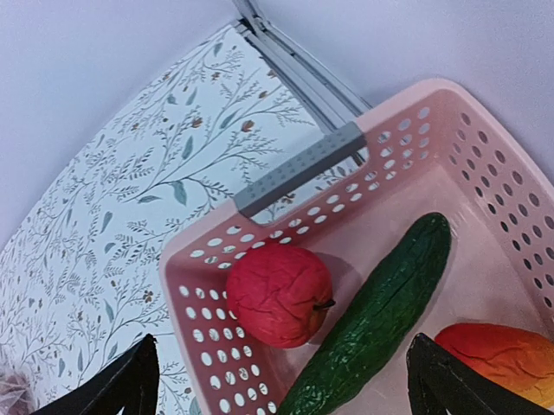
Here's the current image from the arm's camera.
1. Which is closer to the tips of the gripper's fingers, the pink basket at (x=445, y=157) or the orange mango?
orange mango
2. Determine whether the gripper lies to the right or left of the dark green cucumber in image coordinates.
left
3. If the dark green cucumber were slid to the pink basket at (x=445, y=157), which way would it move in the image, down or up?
up
